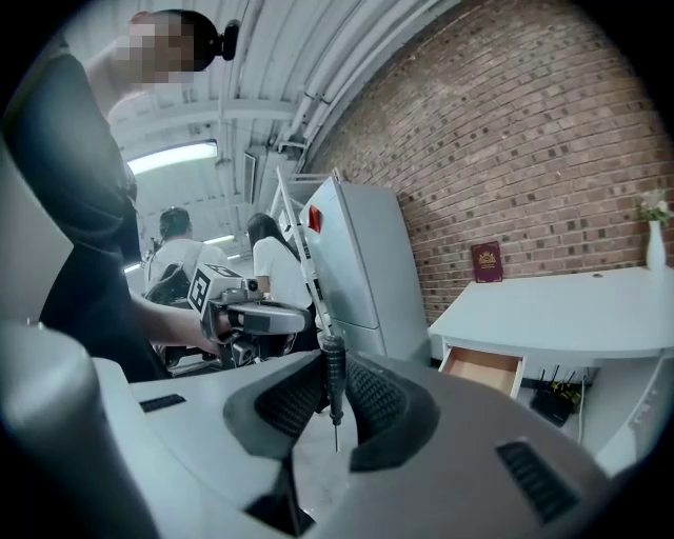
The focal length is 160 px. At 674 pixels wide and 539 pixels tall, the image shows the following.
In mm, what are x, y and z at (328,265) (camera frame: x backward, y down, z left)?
(-1007, -35, 40)

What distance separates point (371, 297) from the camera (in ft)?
2.67

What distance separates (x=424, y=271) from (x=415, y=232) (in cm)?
28.9

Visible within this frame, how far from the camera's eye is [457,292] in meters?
0.89

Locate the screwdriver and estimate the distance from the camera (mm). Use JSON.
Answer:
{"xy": [333, 371], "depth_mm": 104}

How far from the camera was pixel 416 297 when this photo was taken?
1.03 meters

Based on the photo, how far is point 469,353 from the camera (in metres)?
0.47

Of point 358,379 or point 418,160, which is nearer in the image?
point 358,379

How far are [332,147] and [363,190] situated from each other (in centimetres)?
105.6

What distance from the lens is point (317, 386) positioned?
97 mm

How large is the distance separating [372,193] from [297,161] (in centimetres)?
147.7

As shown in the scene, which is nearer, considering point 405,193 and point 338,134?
point 405,193

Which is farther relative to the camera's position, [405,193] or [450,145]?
[405,193]

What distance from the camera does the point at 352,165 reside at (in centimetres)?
133.2

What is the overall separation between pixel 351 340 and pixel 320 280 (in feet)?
1.55

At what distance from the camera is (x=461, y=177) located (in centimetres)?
68.7

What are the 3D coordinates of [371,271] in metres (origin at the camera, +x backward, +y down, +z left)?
(-0.828, -0.002, -0.194)

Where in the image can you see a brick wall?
(548, 137)

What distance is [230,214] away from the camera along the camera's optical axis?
274.6 cm
